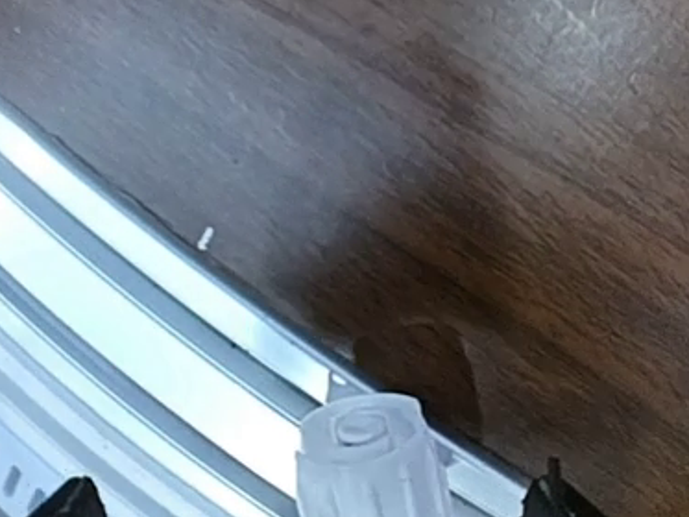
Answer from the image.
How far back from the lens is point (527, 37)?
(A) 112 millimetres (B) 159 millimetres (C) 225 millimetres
(A)
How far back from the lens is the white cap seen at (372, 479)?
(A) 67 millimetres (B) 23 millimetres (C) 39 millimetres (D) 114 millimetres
(D)
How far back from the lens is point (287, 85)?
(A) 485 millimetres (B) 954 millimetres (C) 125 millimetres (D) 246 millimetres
(C)
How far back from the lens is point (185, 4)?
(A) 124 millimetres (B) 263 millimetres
(A)
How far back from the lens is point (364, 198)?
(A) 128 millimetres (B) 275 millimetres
(A)
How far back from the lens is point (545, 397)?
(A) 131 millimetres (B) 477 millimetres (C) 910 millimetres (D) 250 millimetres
(A)
